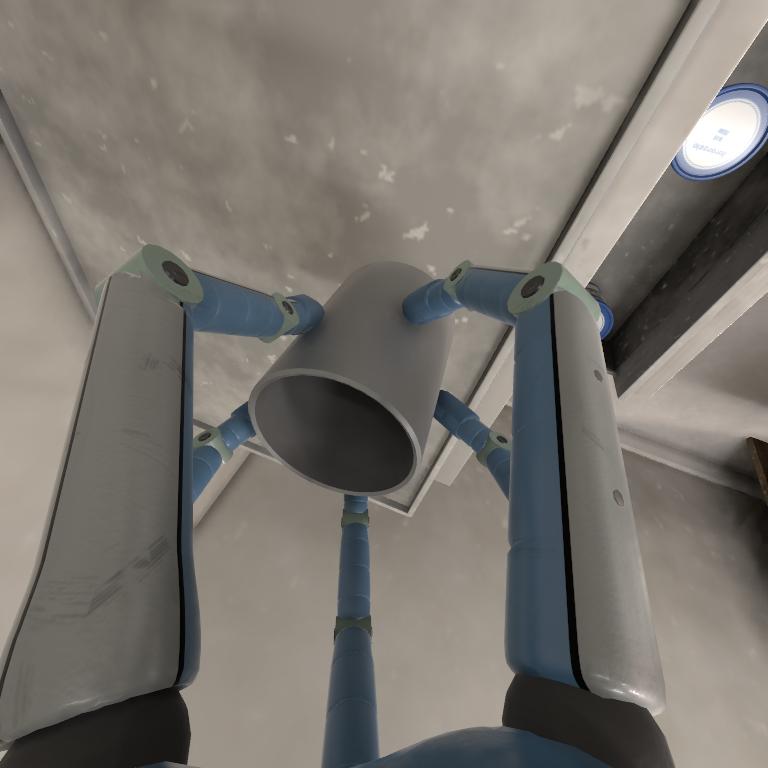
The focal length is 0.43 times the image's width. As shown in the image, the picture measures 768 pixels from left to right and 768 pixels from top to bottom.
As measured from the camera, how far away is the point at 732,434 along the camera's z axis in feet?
4.355

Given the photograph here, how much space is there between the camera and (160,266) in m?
0.068

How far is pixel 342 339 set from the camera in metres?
0.133

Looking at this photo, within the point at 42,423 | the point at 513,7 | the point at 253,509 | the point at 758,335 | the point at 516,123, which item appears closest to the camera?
the point at 513,7

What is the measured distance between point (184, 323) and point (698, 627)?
1.469 meters

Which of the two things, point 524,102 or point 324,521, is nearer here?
point 524,102

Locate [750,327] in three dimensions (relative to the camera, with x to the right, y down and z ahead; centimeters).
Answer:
(111.6, -17.2, 107.9)

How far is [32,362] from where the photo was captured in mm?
389

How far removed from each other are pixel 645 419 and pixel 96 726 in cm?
173.8

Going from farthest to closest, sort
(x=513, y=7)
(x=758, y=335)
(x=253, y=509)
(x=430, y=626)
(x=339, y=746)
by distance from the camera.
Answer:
(x=758, y=335) > (x=253, y=509) > (x=430, y=626) > (x=513, y=7) > (x=339, y=746)

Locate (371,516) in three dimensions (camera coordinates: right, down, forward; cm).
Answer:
(-3.6, 38.2, 102.3)

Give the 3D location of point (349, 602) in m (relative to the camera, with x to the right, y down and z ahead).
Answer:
(-0.014, 0.087, 0.141)

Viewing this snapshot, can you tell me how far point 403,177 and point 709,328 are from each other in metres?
0.662

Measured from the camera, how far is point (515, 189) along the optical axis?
216 millimetres

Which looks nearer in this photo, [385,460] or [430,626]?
[385,460]

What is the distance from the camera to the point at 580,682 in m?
0.033

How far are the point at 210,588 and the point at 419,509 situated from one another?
0.574m

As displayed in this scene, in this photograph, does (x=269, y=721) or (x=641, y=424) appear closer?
(x=269, y=721)

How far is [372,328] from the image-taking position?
5.56 inches

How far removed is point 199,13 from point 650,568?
1.489 metres

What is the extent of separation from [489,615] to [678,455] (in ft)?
3.585

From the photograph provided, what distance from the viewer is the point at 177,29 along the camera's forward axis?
0.217m

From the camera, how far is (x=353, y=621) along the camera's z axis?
0.137m
